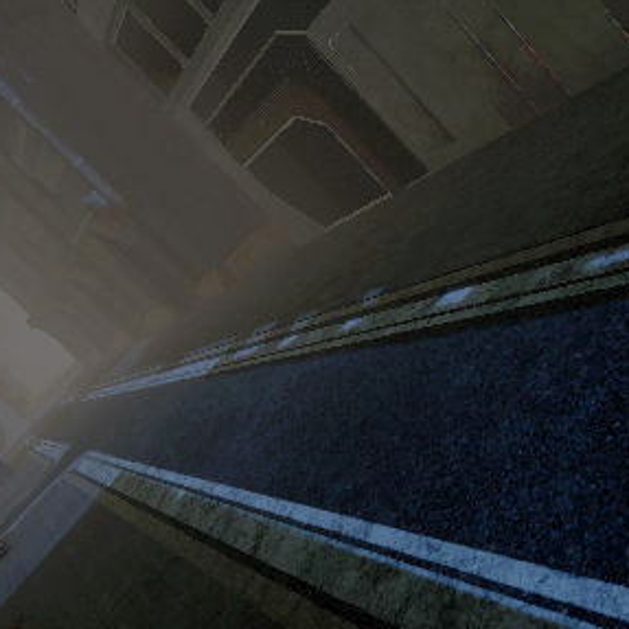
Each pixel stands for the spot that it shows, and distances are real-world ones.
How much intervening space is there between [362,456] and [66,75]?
82.1ft

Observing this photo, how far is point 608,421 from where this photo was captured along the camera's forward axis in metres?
5.18

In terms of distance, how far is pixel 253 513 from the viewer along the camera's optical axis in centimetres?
923

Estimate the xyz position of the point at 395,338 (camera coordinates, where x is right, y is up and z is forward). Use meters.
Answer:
(1.17, -0.30, 9.97)

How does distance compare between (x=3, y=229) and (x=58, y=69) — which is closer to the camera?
(x=58, y=69)

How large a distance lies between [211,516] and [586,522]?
670 cm

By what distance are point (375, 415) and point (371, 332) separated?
8.73ft

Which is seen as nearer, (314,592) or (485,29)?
(314,592)

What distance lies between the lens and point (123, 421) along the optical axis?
77.9 feet

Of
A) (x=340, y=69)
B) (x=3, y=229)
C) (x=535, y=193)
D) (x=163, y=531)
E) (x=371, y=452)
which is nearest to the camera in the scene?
(x=371, y=452)

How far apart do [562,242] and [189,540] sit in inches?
253

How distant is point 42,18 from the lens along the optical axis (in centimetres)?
2815

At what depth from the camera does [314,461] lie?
895 centimetres

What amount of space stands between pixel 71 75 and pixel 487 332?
25.2m

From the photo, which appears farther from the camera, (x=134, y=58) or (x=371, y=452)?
(x=134, y=58)

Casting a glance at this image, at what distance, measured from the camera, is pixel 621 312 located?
6050mm

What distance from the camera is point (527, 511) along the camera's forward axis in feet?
17.0

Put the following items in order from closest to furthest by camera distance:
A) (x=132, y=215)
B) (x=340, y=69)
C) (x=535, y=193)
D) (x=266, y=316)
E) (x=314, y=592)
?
(x=314, y=592)
(x=535, y=193)
(x=340, y=69)
(x=266, y=316)
(x=132, y=215)

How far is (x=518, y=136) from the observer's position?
12845 millimetres

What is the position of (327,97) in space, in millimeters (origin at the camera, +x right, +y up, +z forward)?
(339, 5349, 16665)

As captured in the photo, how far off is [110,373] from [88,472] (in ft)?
69.3

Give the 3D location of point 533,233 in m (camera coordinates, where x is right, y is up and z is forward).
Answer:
(2.82, 1.06, 8.76)

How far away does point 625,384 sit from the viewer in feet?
17.4
